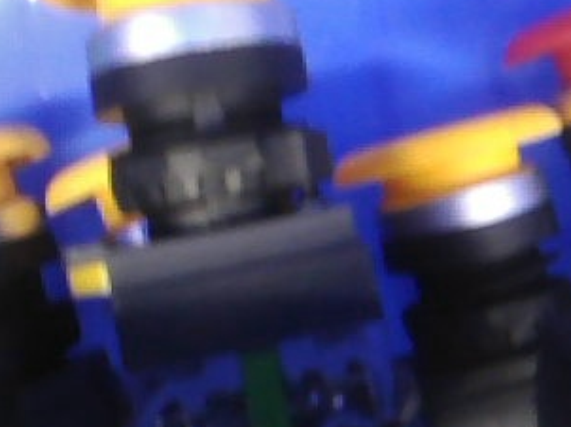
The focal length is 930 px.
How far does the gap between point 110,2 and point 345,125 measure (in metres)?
0.064

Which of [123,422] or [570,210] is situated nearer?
[123,422]

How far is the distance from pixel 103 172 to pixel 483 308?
0.202 feet

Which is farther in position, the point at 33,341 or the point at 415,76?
the point at 415,76

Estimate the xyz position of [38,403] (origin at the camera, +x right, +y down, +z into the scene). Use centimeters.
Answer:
(-3.7, 2.8, 13.9)

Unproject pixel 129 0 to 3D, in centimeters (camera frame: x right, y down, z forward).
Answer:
(-2.0, -2.7, 11.6)

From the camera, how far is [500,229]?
0.143 m

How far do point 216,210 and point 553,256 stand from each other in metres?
0.062

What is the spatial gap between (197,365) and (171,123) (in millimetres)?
30

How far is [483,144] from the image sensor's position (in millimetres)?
140

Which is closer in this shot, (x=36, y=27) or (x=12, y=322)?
(x=12, y=322)

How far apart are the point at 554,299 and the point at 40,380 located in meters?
0.079

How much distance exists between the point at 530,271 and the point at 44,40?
3.73 inches

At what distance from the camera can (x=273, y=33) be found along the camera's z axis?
116mm

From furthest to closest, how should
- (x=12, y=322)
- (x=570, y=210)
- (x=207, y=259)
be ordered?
(x=570, y=210)
(x=12, y=322)
(x=207, y=259)

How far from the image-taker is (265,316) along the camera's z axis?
0.113 m

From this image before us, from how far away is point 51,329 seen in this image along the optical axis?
0.144 meters

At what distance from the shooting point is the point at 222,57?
0.113 metres

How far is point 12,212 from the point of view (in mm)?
141

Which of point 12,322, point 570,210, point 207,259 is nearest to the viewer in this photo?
point 207,259

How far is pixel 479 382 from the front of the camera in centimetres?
14.4

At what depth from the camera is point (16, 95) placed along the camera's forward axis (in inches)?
6.63

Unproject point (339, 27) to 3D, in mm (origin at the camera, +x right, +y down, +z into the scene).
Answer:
(10, -35, 173)
